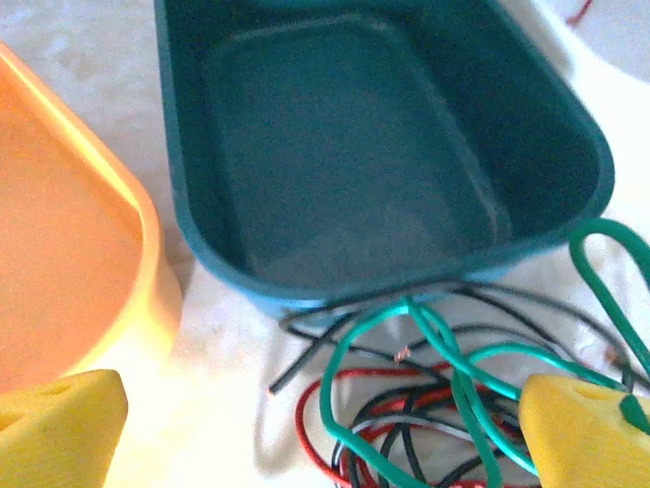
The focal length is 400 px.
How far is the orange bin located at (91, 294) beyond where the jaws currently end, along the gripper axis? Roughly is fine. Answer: About 0.09 meters.
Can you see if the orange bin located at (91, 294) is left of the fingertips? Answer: Yes.
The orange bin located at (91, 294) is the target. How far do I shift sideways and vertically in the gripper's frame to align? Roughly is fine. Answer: 0.11 meters to the left and 0.03 meters down.
